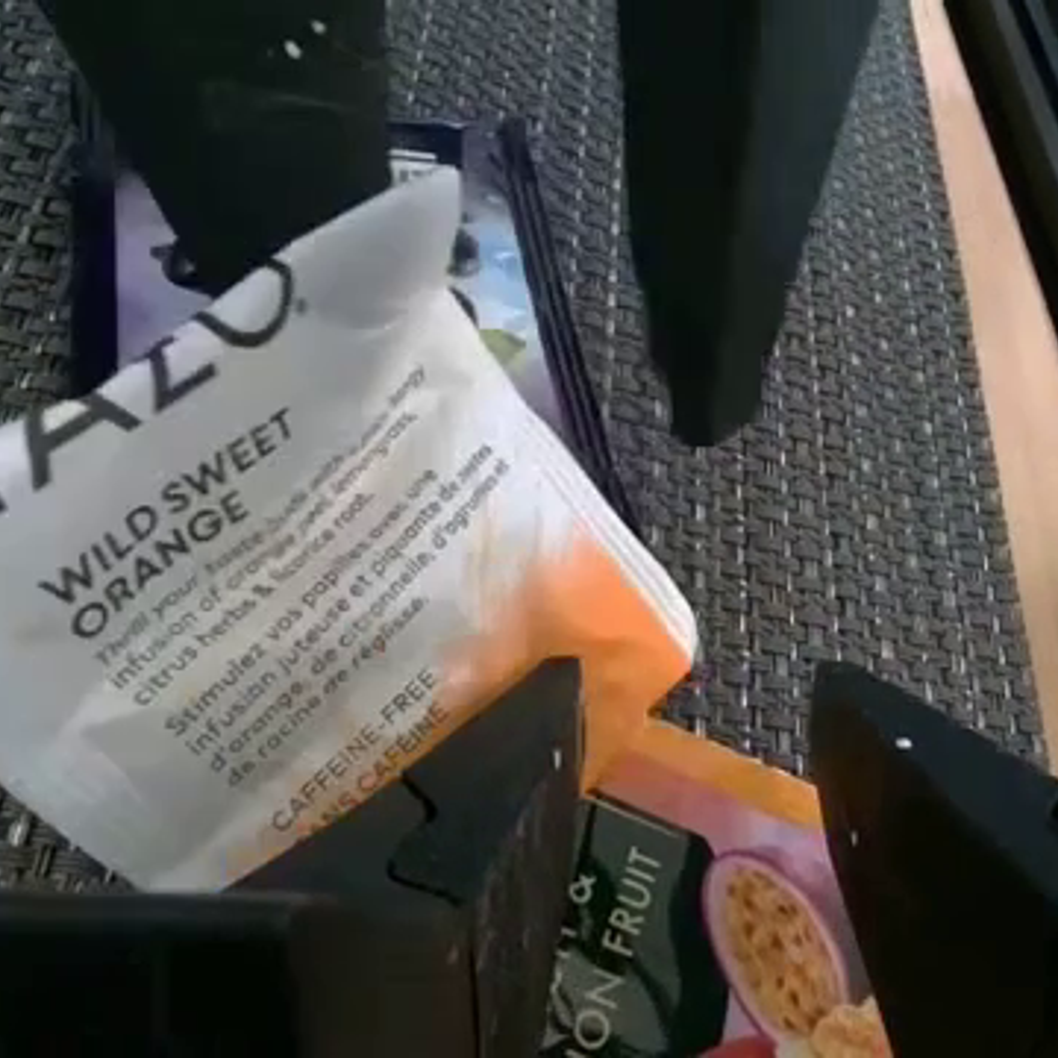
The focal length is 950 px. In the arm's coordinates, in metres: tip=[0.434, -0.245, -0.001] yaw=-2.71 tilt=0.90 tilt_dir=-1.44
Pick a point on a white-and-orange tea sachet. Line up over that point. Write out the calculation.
White-and-orange tea sachet: pixel (224, 559)
Going straight down, the gripper lands at: (670, 705)
Offset right in the picture ≈ -0.049 m
Offset up in the picture ≈ 0.001 m
Picture right, in the arm's axes = (cos(yaw), sin(yaw)) = (cos(-2.71), sin(-2.71)) = (-0.908, -0.418)
Picture up, in the arm's axes = (-sin(yaw), cos(yaw)) = (0.418, -0.908)
Move = offset right × picture right + offset up × picture up = -0.049 × (-0.908, -0.418) + 0.001 × (0.418, -0.908) = (0.045, 0.020) m
Target = tip + move = (0.434, -0.245) + (0.045, 0.020) = (0.479, -0.225) m
Distance to move = √(0.045² + 0.020²) = 0.049 m
Lined up to begin with (within 0.02 m)? 0.049 ≥ 0.02, so no
